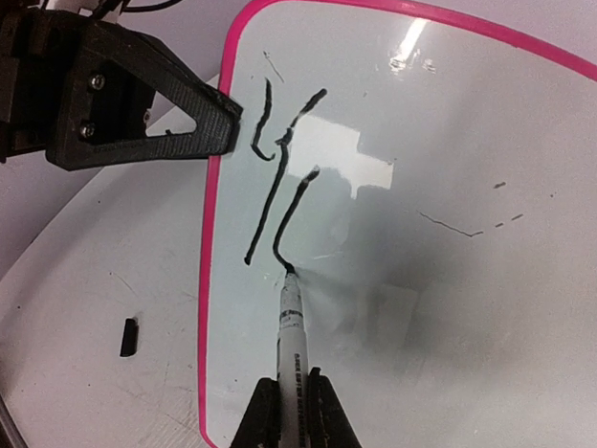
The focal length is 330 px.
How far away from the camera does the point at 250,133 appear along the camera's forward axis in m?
0.13

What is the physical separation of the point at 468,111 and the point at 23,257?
0.56m

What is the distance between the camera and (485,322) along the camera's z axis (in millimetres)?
117

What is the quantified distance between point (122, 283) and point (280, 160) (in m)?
0.31

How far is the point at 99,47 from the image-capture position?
0.10 meters

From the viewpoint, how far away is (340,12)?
102 millimetres

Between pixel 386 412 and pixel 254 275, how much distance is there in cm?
9.7

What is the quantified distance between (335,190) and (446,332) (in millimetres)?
75

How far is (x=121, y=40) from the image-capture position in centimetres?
10.2

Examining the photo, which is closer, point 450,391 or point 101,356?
point 450,391

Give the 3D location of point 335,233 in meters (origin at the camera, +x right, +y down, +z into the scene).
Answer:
(0.014, 0.004, 0.128)

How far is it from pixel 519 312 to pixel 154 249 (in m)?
0.37

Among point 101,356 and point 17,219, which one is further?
point 17,219

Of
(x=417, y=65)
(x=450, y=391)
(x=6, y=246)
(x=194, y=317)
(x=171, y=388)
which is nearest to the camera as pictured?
(x=417, y=65)

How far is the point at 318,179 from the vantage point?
12.4 centimetres

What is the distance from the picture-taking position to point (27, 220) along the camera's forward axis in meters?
0.40

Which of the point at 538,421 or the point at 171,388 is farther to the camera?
the point at 171,388

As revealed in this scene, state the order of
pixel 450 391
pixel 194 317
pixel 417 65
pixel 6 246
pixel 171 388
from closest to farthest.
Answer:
pixel 417 65, pixel 450 391, pixel 171 388, pixel 194 317, pixel 6 246

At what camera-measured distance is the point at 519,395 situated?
11.8 centimetres

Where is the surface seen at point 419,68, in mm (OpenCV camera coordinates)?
(42, -54, 100)

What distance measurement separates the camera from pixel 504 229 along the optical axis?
4.15 inches

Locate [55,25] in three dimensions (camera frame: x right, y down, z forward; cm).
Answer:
(-9.0, -7.5, 8.4)

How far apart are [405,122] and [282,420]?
0.332 feet
